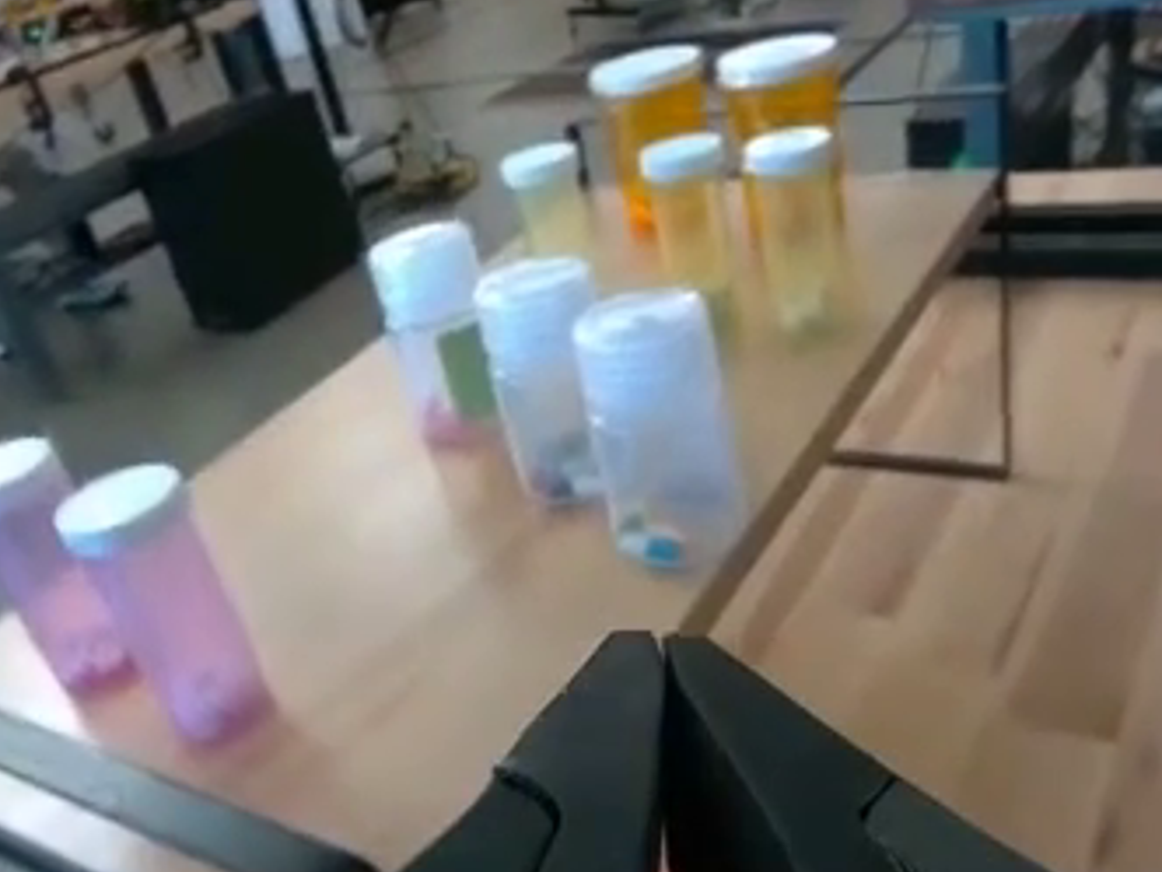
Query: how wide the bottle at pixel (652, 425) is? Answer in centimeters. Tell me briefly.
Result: Maybe 3.3 centimeters.
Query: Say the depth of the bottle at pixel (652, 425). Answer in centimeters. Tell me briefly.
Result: I'd say 26.7 centimeters.
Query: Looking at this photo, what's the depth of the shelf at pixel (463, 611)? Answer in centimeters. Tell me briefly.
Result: 28.0 centimeters or so.
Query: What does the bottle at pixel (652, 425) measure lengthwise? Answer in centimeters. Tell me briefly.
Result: Probably 6.7 centimeters.
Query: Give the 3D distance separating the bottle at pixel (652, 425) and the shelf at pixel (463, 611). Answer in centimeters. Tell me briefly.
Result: roughly 6.5 centimeters
